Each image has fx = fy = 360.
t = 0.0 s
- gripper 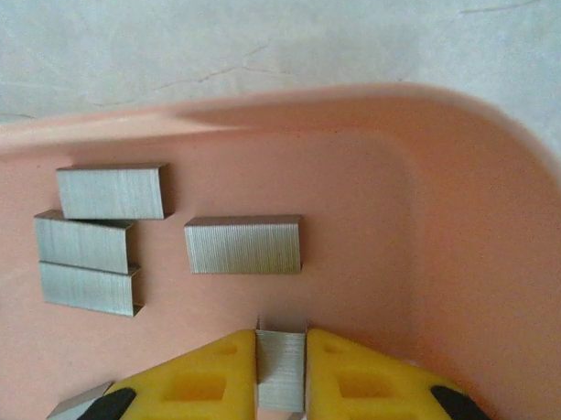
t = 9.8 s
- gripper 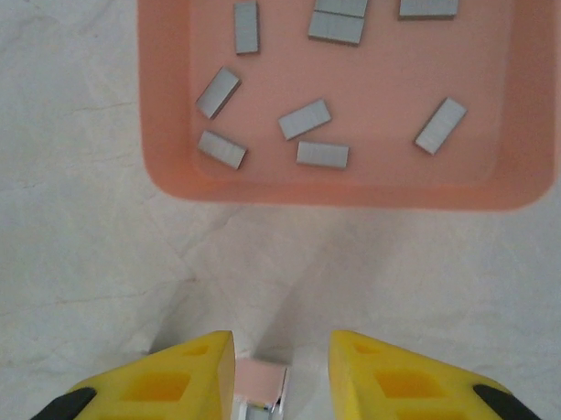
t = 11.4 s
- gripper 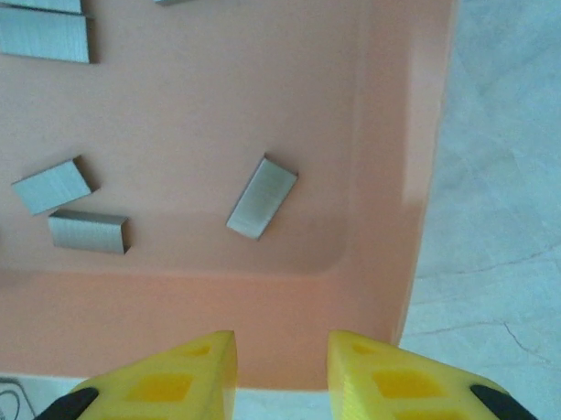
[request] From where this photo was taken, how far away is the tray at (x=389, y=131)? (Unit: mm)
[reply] 106 mm
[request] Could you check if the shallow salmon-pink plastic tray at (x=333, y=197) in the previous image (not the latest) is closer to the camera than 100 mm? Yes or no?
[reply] No
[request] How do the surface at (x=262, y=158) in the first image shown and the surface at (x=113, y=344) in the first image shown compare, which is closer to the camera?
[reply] The surface at (x=262, y=158) in the first image shown
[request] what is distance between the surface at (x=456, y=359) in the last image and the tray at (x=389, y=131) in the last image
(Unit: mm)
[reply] 99 mm
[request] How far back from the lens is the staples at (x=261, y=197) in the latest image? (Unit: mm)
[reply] 116 mm
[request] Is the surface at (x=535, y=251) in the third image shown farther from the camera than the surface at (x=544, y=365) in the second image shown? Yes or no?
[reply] No
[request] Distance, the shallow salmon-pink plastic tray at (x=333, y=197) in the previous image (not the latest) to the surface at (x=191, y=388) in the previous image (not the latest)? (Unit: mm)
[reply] 126 mm
